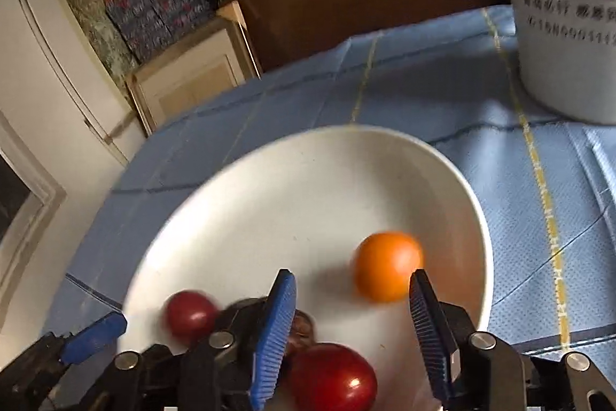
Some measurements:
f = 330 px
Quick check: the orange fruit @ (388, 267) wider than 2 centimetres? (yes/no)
yes
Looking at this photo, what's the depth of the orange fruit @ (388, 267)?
15.4 centimetres
